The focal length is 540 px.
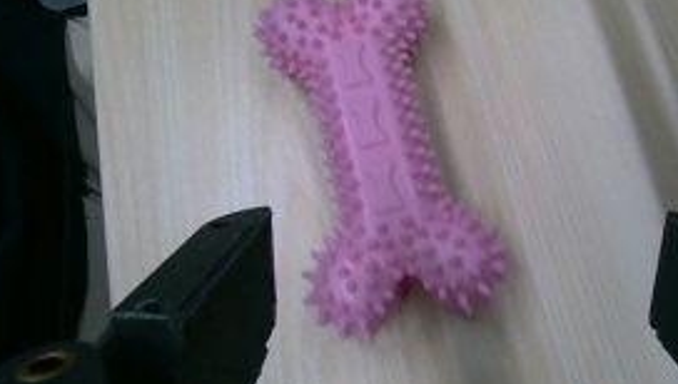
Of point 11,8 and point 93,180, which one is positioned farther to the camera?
point 11,8

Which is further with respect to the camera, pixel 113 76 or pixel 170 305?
pixel 113 76

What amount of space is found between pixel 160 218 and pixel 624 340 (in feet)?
0.519

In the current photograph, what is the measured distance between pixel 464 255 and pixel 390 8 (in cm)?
8.2

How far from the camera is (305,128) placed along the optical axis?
197 millimetres

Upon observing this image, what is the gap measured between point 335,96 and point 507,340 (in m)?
0.092

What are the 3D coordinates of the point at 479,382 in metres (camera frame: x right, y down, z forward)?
(0.043, 0.058, 0.160)

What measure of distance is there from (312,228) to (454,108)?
64 millimetres

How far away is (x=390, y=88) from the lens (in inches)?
6.46

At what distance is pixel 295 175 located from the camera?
193 millimetres

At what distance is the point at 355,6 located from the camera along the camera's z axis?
174 millimetres

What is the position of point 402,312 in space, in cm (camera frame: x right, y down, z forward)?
(2.1, 3.9, 17.1)

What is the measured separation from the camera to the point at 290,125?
0.199m

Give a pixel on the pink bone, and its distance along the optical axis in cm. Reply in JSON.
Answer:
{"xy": [382, 143], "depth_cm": 15.8}

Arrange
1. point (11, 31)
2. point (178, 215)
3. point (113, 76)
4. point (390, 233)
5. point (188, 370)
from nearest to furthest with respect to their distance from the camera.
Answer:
point (188, 370) < point (390, 233) < point (178, 215) < point (113, 76) < point (11, 31)

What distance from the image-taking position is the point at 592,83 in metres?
0.178

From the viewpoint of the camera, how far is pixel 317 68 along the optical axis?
17.2cm

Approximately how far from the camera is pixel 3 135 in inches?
11.67
